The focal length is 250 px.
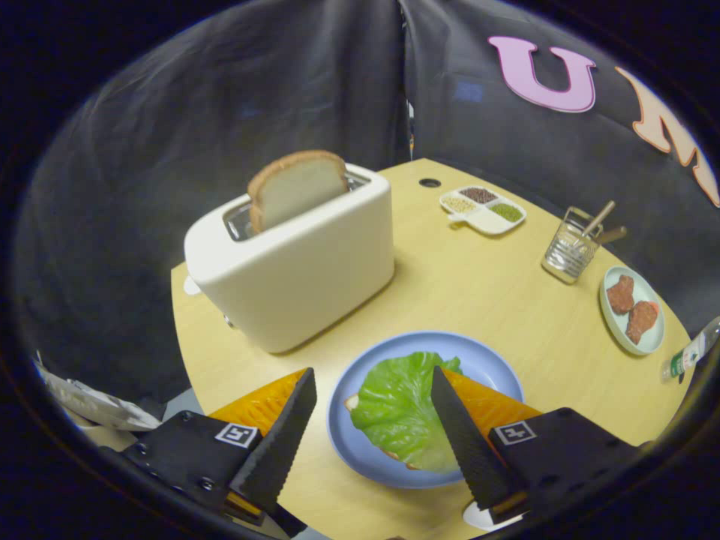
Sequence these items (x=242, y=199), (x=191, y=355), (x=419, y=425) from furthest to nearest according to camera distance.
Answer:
(x=191, y=355) → (x=242, y=199) → (x=419, y=425)

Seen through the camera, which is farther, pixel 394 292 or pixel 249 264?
pixel 394 292

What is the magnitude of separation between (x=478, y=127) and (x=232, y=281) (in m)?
0.750

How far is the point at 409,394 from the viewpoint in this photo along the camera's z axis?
183mm

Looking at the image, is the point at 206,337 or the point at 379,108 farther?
the point at 379,108

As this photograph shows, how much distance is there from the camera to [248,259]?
17.4 centimetres

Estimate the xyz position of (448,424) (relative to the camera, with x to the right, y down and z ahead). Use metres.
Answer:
(0.042, 0.088, 0.093)

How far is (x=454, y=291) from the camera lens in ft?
1.075

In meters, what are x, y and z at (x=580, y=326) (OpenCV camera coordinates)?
(0.324, 0.094, 0.246)

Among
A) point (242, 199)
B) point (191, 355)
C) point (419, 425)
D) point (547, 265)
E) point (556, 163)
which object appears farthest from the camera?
point (556, 163)

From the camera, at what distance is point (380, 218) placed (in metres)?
0.243

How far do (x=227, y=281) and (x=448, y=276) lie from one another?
11.54 inches

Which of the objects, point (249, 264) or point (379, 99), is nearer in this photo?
point (249, 264)

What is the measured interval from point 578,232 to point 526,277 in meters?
0.123

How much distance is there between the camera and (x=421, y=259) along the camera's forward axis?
1.243 ft

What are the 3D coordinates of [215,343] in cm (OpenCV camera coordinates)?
(-21.2, 11.8, 29.8)

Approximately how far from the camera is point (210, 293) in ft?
0.572

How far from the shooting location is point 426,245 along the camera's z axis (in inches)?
15.79

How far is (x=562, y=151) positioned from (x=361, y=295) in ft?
2.088

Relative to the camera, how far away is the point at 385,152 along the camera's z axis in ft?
2.435

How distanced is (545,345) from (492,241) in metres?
0.229

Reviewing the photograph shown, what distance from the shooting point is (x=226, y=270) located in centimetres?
16.8

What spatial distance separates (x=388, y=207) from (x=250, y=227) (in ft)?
0.447
